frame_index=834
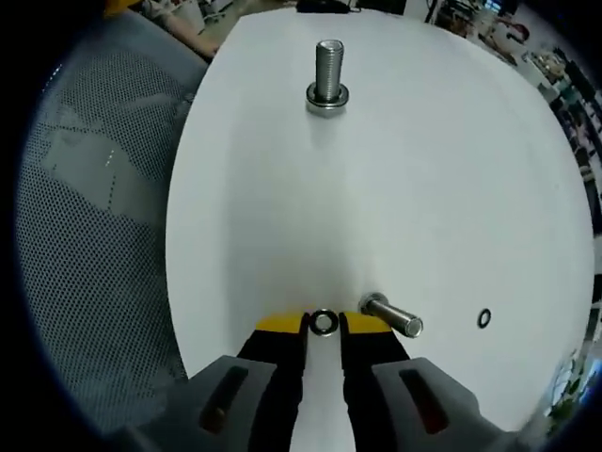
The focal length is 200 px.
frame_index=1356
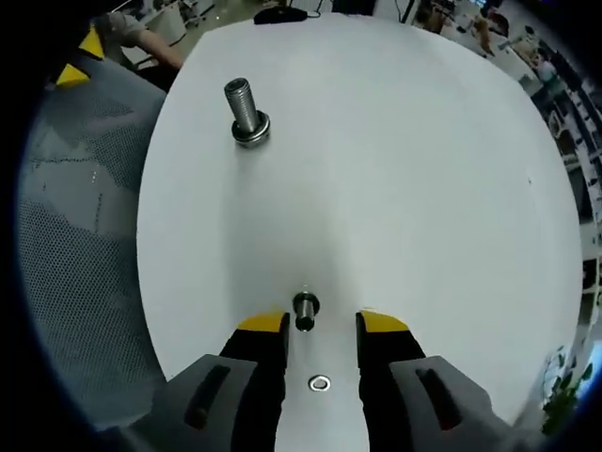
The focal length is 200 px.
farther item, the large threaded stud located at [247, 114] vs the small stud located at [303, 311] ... The large threaded stud
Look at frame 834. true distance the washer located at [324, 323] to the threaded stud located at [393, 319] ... 5.5cm
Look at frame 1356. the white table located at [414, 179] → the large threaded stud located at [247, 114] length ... 16.6cm
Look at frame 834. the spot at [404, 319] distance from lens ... 7.6cm
